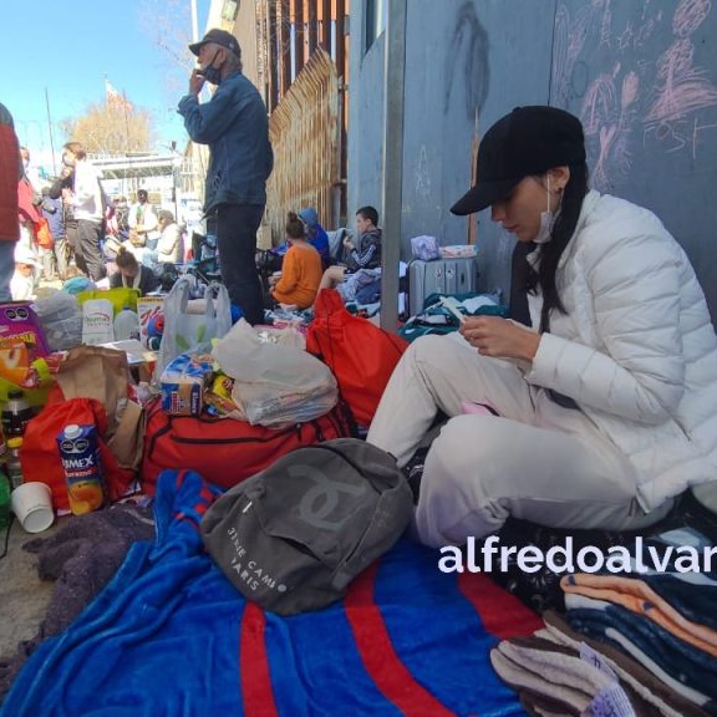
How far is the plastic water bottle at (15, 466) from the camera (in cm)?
258.6
